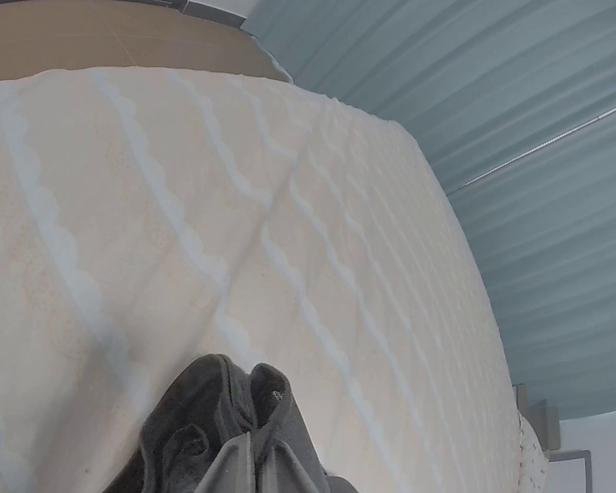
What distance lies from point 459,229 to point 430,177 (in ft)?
0.839

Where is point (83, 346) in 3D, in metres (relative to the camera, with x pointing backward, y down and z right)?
(-0.095, 0.045, -0.109)

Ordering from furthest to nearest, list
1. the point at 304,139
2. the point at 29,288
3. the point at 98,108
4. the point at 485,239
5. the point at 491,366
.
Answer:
the point at 485,239, the point at 491,366, the point at 304,139, the point at 98,108, the point at 29,288

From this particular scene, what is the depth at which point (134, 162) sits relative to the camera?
0.527ft

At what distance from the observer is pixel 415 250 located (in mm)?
499

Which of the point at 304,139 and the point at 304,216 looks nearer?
the point at 304,216

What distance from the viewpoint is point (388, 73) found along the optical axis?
4.652 ft

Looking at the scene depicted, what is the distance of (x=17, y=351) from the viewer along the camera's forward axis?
2.76 inches

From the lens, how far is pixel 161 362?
0.121 metres

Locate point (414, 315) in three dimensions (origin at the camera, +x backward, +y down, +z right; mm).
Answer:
(-383, 96, 160)

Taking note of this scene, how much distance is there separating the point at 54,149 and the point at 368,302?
1.032 ft

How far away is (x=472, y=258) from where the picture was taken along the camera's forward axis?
110.3 cm

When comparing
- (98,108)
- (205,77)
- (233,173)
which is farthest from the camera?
(205,77)

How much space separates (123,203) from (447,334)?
21.27 inches

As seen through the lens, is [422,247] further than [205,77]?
Yes

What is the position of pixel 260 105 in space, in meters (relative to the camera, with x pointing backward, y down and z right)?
(-0.307, -0.170, -0.050)

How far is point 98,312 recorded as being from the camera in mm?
108

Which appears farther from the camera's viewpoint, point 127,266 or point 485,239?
point 485,239

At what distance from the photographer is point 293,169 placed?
0.300 m

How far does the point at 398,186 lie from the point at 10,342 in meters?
0.650

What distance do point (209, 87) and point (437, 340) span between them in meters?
0.482

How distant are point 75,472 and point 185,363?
0.083 metres

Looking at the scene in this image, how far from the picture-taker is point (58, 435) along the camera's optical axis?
67 mm
